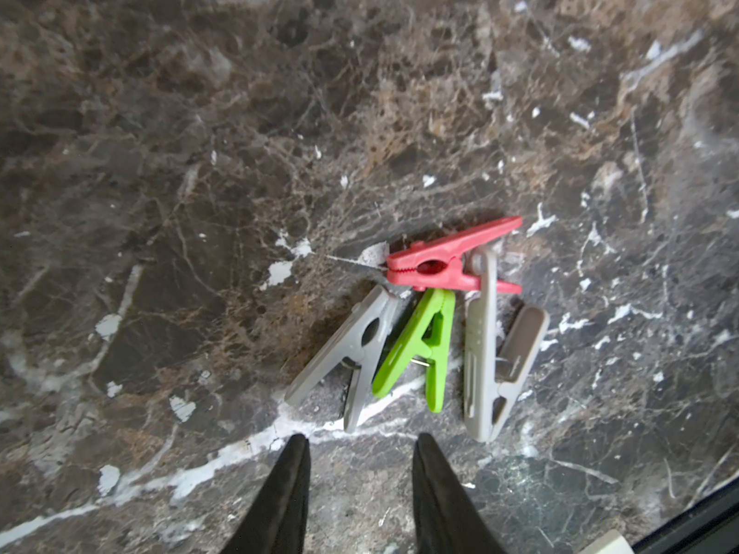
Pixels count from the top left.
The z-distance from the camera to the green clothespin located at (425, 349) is 5 inches.
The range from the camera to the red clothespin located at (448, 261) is 5 inches.
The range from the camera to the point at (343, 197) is 5 inches.
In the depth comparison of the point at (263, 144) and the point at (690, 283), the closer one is the point at (263, 144).
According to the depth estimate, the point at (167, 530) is 5 inches from the camera.
